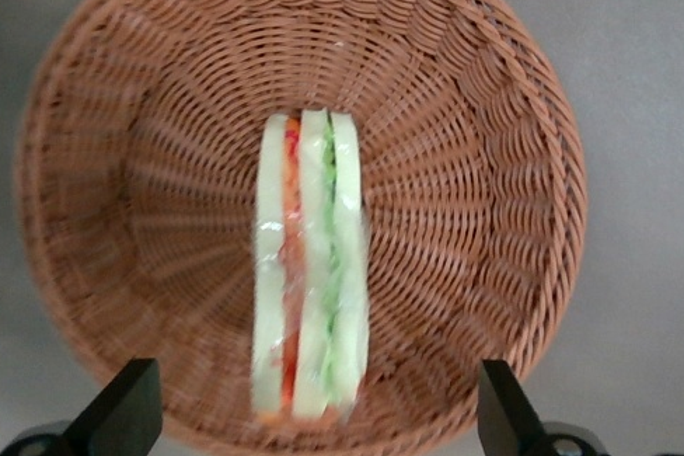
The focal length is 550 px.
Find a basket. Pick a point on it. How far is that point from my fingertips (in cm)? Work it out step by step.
Where the fingertips would meet: pixel (323, 368), depth ≈ 16.3 cm
Basket: pixel (501, 131), depth ≈ 28.8 cm
Forward = object depth - fingertip depth = 28.8 - 16.3 = 12.5 cm
Right of the fingertips ≈ 8.5 cm
Down from the fingertips ≈ -8.6 cm
Straight-line distance = √(forward² + right² + down²) = √(12.5² + 8.5² + (-8.6)²) = 17.4 cm
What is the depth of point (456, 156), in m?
0.304
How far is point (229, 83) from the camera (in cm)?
30.6
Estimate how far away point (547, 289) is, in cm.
26.8
